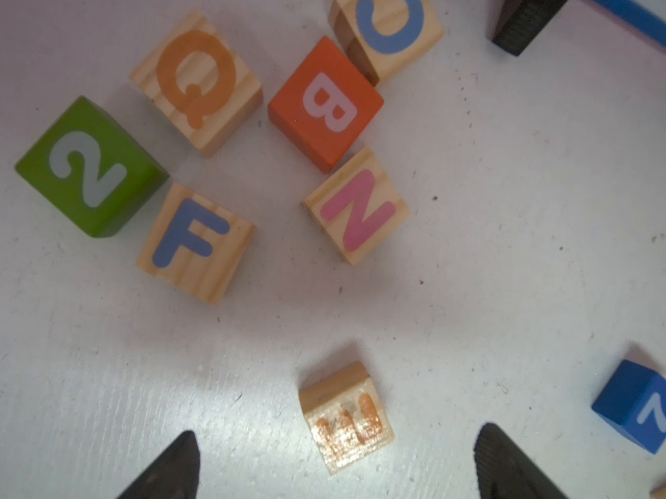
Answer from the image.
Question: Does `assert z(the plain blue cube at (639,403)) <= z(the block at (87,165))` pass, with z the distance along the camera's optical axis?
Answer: no

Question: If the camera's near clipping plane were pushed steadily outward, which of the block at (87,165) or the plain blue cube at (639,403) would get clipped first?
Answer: the block

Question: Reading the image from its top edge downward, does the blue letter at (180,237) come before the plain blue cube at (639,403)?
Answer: yes

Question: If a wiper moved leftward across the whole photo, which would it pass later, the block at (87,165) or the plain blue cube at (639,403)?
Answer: the block

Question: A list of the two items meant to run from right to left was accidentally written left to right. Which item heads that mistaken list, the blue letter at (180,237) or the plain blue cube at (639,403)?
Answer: the blue letter

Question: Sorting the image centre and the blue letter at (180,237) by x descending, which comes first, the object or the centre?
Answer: the centre

